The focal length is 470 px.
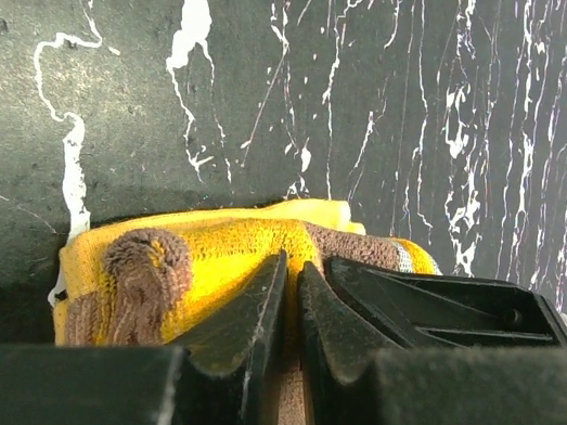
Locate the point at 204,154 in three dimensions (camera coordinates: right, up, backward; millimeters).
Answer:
(-26, 19, -155)

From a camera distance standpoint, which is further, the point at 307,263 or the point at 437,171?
the point at 437,171

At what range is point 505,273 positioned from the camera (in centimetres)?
37.7

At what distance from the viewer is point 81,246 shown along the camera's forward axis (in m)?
0.121

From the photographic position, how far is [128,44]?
13.2 cm

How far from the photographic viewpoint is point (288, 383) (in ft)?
0.426

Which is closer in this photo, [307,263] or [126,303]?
[126,303]

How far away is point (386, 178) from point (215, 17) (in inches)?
4.71

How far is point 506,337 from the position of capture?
0.164 meters

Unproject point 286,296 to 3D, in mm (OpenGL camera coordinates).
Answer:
(1, -23, -130)

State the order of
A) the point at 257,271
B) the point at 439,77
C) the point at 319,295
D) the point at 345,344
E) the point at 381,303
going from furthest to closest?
the point at 439,77, the point at 381,303, the point at 257,271, the point at 319,295, the point at 345,344

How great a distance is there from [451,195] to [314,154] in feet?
0.428

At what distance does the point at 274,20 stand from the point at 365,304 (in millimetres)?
104

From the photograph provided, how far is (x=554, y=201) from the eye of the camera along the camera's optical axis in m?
0.444

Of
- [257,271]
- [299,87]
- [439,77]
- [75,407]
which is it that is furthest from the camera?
[439,77]

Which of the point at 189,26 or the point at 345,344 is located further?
the point at 189,26

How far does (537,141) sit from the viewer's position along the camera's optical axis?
15.14 inches

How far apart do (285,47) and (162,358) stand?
0.153 metres

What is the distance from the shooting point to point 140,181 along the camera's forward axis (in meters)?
0.141

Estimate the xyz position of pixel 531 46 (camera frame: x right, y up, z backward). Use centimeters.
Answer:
(18.7, 12.5, -34.5)

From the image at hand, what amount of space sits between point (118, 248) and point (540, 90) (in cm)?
37.3

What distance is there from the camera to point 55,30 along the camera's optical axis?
0.118 m

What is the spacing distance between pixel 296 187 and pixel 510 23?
0.742 ft
